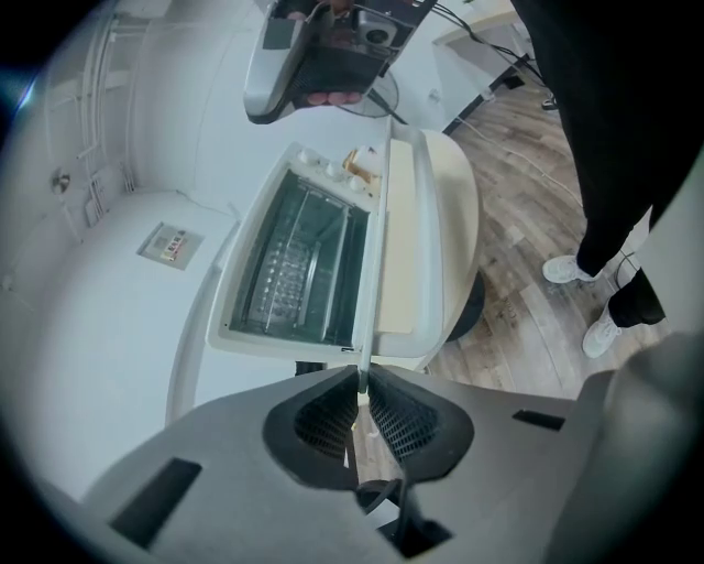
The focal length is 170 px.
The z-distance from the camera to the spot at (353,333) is 31.1 cm.
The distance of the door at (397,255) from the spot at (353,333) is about 17.8 cm.
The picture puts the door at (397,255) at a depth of 32.9 cm.
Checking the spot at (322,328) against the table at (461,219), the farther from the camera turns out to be the spot at (322,328).
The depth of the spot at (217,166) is 115.4 cm.
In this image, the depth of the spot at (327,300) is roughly 31.7 cm.
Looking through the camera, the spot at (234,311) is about 21.7 cm away.
